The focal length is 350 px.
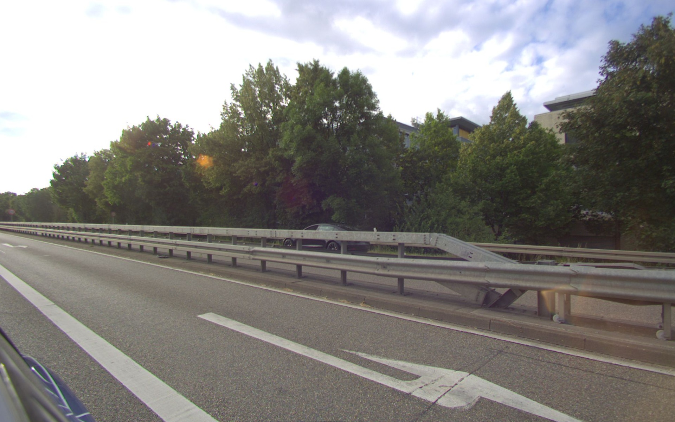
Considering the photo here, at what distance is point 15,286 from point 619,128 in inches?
736

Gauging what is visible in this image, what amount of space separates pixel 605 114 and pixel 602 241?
22100 millimetres

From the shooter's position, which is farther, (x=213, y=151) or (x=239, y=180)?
(x=239, y=180)

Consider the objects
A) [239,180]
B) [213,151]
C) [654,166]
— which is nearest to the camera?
[654,166]

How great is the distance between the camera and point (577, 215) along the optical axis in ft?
84.1

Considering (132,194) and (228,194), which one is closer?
(228,194)

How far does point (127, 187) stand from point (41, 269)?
33.7 metres

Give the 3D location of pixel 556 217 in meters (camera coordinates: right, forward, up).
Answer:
(14.84, 23.19, -0.48)

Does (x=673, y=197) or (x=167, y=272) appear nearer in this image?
(x=167, y=272)

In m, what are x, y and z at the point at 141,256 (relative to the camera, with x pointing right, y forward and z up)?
(-6.79, 12.50, -1.63)

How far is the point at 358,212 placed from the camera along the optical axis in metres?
22.5

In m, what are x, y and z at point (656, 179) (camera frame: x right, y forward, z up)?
(12.15, 13.13, 1.12)

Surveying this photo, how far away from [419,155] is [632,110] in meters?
22.7

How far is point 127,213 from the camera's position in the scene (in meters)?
48.7

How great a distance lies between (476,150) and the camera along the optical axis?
2468 cm

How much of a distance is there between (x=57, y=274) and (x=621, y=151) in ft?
63.2

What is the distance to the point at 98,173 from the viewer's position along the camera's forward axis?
5155 cm

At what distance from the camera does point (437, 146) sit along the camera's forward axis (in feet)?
108

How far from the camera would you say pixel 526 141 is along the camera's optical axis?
909 inches

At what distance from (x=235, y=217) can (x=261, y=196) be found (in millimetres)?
5416

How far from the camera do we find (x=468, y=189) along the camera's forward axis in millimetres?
24401

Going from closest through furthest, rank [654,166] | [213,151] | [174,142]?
[654,166] < [213,151] < [174,142]

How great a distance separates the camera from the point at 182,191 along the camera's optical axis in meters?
38.4
